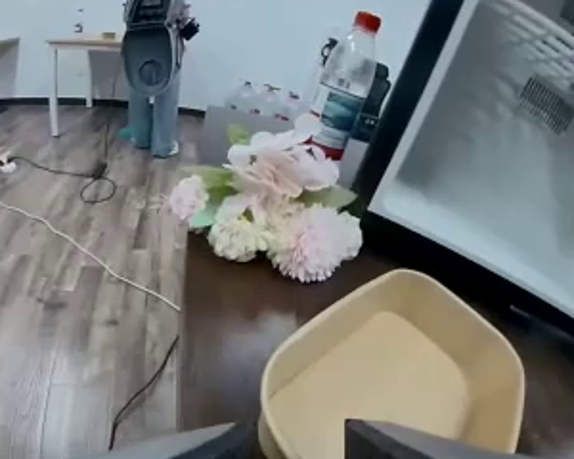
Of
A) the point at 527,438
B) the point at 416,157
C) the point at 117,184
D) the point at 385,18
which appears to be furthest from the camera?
the point at 385,18

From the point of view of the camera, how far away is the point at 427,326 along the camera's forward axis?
0.646 ft

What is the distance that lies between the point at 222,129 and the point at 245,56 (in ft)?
9.390

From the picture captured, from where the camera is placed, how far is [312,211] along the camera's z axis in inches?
8.44

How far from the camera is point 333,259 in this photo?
0.716 ft

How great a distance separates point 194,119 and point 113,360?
2751 millimetres

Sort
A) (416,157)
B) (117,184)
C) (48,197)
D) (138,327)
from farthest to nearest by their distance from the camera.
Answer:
(117,184) > (48,197) > (138,327) > (416,157)

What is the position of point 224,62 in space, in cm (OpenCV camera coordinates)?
(-63.9, -172.4, 282.6)

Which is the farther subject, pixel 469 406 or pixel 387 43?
pixel 387 43

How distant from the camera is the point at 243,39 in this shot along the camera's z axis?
2.736 metres

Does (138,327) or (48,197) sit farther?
(48,197)

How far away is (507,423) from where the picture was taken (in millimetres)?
118

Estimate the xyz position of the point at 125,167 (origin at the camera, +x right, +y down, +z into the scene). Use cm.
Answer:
(-110.4, -45.1, 188.4)

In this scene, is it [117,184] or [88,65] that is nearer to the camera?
[117,184]

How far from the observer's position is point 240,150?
208mm

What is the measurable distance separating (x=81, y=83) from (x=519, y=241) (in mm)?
3654

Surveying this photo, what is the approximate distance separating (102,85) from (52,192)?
1.823 metres

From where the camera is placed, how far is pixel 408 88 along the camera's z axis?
0.684 ft

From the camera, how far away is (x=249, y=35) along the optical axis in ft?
8.945

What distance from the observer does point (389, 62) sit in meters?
3.076

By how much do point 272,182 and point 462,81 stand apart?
34.1 cm

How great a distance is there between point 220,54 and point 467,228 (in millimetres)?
3183

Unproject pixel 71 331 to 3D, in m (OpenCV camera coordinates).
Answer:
(-0.772, 0.333, 0.859)
